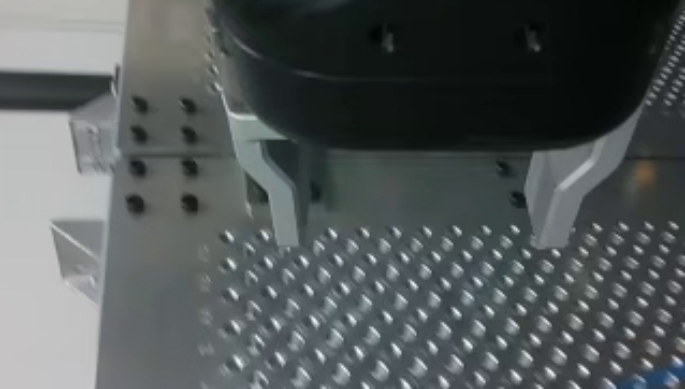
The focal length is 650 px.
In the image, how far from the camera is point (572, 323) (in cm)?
37.0

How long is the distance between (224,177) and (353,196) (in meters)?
0.08

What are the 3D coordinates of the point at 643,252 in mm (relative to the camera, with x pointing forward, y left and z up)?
(415, -195, -38)

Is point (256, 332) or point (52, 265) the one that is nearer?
point (256, 332)

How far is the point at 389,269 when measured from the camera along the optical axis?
376mm

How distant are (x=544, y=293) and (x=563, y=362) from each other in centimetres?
4.5

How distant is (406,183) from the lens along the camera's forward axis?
0.43m

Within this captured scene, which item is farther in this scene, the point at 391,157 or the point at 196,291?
the point at 391,157

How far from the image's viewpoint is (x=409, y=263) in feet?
1.25

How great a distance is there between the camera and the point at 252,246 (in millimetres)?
372

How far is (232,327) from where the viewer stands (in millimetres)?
334

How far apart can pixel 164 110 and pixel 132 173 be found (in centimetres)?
6.2

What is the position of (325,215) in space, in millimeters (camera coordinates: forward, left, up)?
(395, 10, -13)

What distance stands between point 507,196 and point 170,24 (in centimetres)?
28.9

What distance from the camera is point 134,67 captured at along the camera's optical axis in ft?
1.54

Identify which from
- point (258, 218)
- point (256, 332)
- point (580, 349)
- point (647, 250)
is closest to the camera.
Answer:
point (256, 332)

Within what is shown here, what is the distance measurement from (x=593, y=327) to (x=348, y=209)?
6.23 inches

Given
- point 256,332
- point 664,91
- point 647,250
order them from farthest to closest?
point 664,91, point 647,250, point 256,332

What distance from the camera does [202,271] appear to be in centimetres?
35.4

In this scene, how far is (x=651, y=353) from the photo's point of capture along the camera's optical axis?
0.36 meters

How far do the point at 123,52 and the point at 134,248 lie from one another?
0.603 feet

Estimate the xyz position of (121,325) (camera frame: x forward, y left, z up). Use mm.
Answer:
(324, 107, -64)
